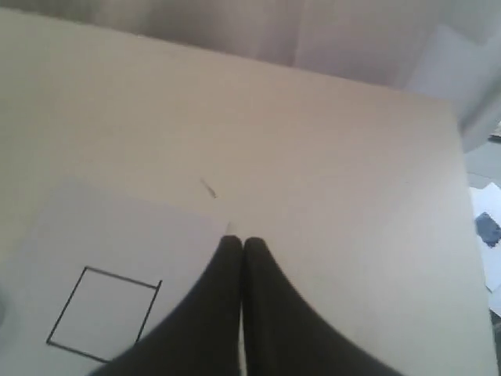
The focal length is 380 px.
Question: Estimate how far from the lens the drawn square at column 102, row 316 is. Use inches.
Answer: 15.9in from the camera.

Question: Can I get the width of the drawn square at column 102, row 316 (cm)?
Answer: Close to 8.7cm.

